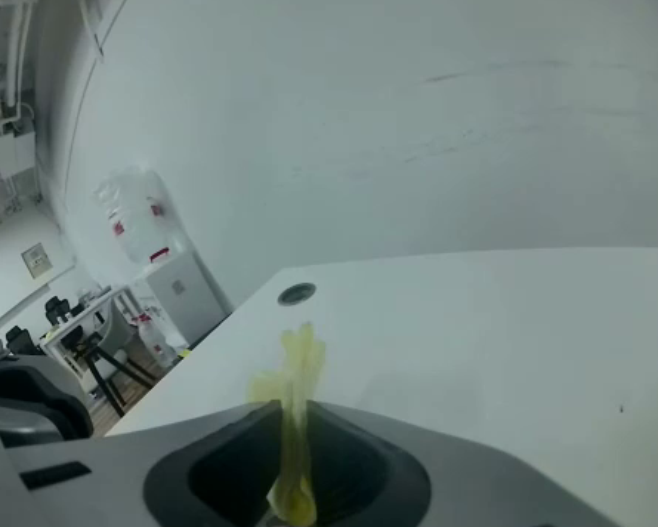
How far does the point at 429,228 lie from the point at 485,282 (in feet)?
1.085

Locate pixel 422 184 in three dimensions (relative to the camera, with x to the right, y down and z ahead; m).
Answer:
(0.225, -0.191, 0.519)

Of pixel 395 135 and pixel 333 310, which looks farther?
pixel 395 135

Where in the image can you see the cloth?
(297, 382)

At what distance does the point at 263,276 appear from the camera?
0.859 meters

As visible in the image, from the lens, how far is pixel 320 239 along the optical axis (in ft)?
2.269

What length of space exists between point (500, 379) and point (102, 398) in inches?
102.40

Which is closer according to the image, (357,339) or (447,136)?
(357,339)

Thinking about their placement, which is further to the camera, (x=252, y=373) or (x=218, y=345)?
(x=218, y=345)

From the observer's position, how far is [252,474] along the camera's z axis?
6.4 cm

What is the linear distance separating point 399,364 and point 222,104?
0.828 meters

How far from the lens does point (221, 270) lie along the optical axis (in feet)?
3.133

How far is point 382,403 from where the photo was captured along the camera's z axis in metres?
0.155

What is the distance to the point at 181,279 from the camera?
920 millimetres

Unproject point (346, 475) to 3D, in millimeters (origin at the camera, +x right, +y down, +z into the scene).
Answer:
(10, 84, 67)

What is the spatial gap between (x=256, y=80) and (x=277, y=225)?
44.8cm

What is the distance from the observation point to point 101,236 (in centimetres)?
145.1

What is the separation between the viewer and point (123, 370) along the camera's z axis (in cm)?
88.2
